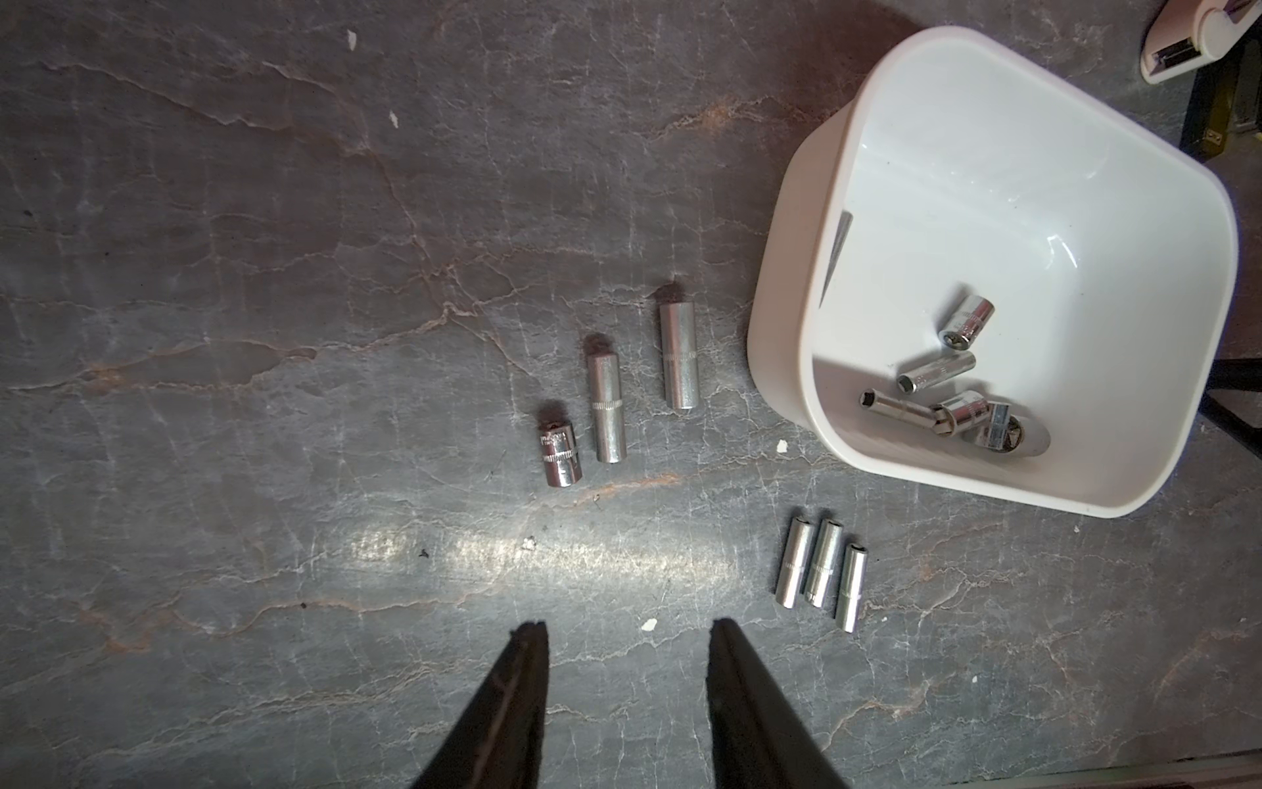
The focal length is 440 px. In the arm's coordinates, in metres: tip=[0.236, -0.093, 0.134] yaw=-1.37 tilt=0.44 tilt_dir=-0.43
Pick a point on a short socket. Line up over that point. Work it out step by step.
Short socket: at (562, 469)
Going straight down, the gripper lands at: (561, 478)
Error right in the image ≈ 0.001 m
Error up in the image ≈ 0.004 m
Image right, in the arm's axes = (cos(yaw), sin(yaw)) = (cos(-1.37), sin(-1.37)) = (0.199, -0.980)
Image up, in the arm's axes = (-sin(yaw), cos(yaw)) = (0.980, 0.199)
Move = error right * image right + error up * image up = 0.001 * (0.199, -0.980) + 0.004 * (0.980, 0.199) = (0.004, 0.000) m
Target = tip + move = (0.236, -0.093) + (0.004, 0.000) = (0.240, -0.093) m
Distance to move = sqrt(0.004^2 + 0.000^2) = 0.004 m
Lined up before moving (within 0.02 m)? 0.004 < 0.02, so yes
